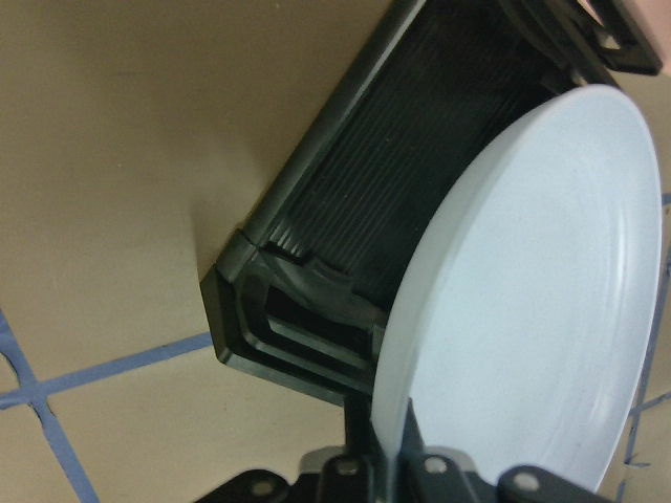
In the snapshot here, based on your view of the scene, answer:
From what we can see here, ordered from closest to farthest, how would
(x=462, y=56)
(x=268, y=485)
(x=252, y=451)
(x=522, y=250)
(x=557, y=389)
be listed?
(x=268, y=485) → (x=522, y=250) → (x=557, y=389) → (x=462, y=56) → (x=252, y=451)

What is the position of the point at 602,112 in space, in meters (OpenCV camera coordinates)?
(0.089, -0.048, 0.164)

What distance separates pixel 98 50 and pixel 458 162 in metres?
0.197

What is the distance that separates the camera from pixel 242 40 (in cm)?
23.3

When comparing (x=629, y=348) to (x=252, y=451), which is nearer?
(x=629, y=348)

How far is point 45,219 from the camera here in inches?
9.15

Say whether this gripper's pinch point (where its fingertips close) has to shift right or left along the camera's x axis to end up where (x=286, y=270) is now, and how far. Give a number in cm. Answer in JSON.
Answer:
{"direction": "left", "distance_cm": 4.1}

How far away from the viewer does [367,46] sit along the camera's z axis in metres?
0.253

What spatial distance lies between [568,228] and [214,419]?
0.241 m

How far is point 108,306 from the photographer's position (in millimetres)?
260

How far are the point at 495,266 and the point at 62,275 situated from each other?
0.208 m

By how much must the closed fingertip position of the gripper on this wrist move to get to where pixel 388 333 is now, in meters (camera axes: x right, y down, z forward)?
(0.002, -0.034, -0.017)

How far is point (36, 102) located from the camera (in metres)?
0.212

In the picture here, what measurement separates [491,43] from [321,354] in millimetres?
194

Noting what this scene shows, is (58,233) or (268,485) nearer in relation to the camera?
(268,485)

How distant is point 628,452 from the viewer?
20.81 inches

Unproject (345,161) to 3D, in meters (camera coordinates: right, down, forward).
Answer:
(0.004, -0.050, 0.266)

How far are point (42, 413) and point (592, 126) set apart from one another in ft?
1.000

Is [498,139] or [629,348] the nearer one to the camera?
[498,139]

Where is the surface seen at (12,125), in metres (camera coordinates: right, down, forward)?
(-0.143, -0.056, 0.213)

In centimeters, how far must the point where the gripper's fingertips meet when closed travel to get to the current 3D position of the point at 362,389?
10.6

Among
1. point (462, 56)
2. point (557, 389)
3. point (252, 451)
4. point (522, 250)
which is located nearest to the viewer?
point (522, 250)

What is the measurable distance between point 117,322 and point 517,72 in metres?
0.265

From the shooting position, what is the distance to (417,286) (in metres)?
0.136

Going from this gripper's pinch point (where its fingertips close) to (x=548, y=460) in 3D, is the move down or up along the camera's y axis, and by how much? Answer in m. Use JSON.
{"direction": "down", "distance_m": 0.043}

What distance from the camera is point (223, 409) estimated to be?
0.316m

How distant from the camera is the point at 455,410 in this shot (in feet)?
0.661
